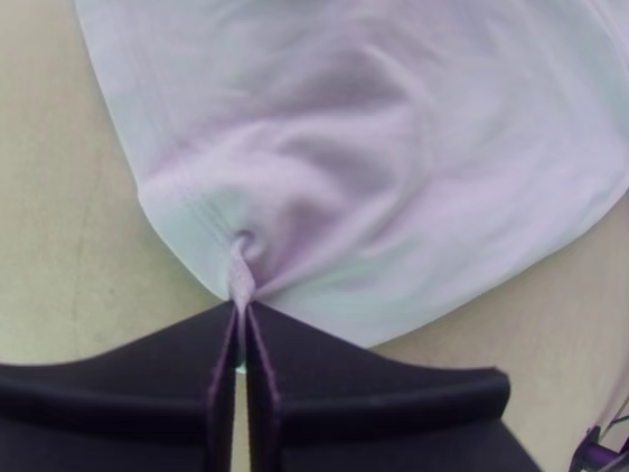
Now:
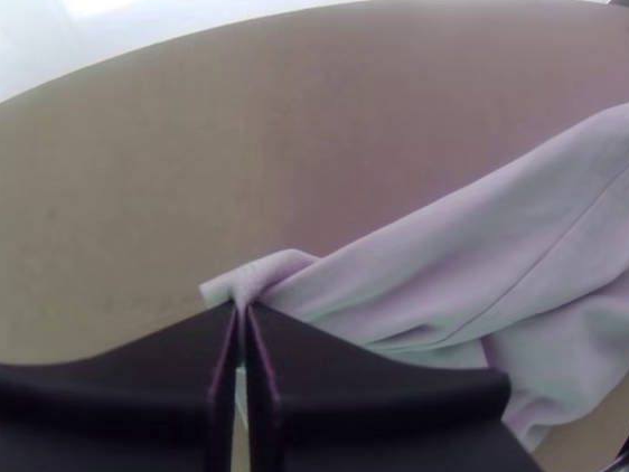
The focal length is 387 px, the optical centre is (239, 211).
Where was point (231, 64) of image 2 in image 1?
out of view
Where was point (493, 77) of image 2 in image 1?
out of view
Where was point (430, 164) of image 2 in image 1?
out of view
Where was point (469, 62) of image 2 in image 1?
out of view
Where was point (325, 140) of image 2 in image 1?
out of view
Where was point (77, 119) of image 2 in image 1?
out of view
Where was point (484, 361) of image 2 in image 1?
out of view
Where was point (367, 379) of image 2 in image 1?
on the gripper
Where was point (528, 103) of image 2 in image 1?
out of view
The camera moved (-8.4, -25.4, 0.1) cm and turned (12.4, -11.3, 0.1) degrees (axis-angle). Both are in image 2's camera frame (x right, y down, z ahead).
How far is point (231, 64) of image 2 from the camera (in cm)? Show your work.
In image 1: out of view, so can't triangulate
Estimated depth ≈ 20.5 cm
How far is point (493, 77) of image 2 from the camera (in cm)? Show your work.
In image 1: out of view, so can't triangulate
Estimated depth ≈ 20.7 cm
